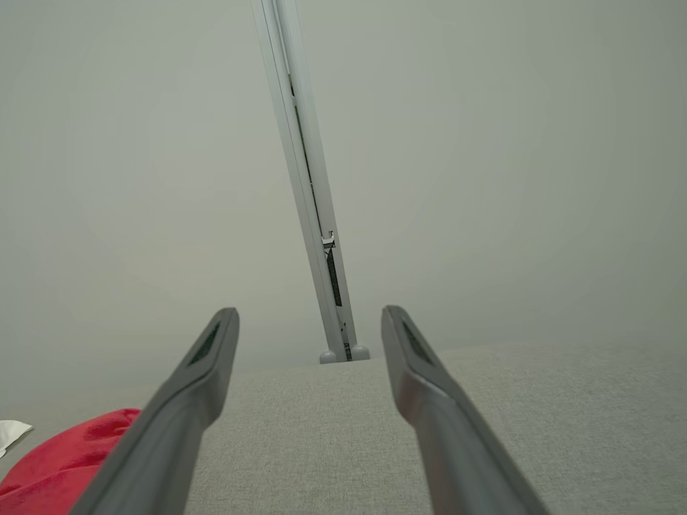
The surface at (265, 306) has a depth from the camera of 72.3 centimeters.
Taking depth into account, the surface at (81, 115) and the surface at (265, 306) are 51.1 centimeters apart.
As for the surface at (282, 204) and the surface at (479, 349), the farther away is the surface at (282, 204).
